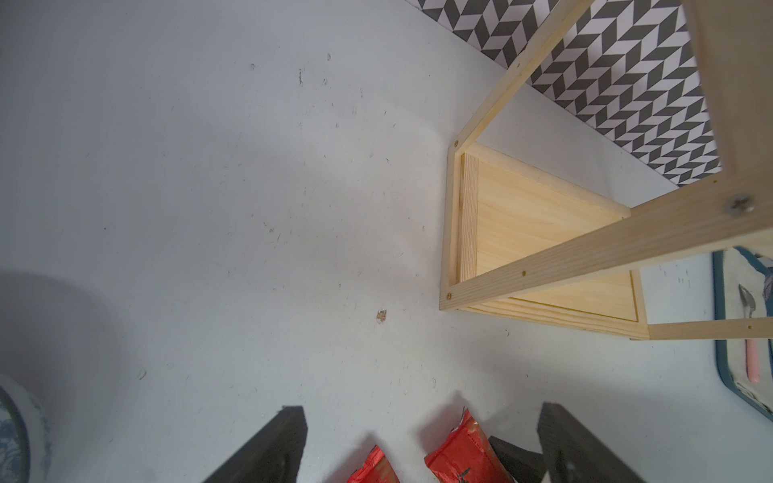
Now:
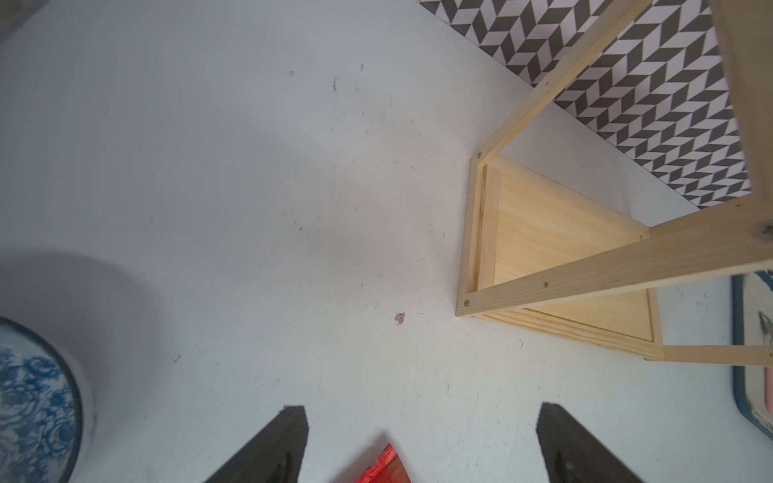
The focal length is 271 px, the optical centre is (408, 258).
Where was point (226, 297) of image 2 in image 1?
[193, 307]
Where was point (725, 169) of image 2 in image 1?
[702, 146]
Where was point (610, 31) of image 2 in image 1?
[576, 9]
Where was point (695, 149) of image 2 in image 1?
[672, 127]
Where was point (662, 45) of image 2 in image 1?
[636, 22]
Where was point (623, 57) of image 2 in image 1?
[598, 36]
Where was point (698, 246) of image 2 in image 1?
[672, 225]
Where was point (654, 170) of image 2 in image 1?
[633, 151]
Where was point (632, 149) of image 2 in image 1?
[611, 130]
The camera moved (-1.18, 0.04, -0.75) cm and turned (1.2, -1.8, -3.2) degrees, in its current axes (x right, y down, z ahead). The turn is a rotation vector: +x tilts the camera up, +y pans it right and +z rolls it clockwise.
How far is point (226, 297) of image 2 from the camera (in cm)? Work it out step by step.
Same point in image 1: (193, 307)
Lens distortion: small
Corrected for the turn = (193, 307) rotated by (-1.2, 1.8, 3.2) degrees = (203, 300)
Parallax in x = 203 - 226 = -23 px
Pixels from centre = 203 - 408 = -205 px
Depth = (focal length * move right - pixels from centre * move ahead) / parallax = (271 * (-1.18) - (-205) * (-0.75)) / (-23) = (-319.78 - 153.75) / (-23) = -473.53 / (-23) = 20.6 cm
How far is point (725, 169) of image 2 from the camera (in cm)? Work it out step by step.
Same point in image 1: (702, 146)
Lens distortion: small
Corrected for the turn = (702, 146) rotated by (-1.2, 1.8, 3.2) degrees = (725, 166)
Parallax in y = 166 - 169 = -3 px, too small to triangulate
Depth by eye ≈ 46.1 cm
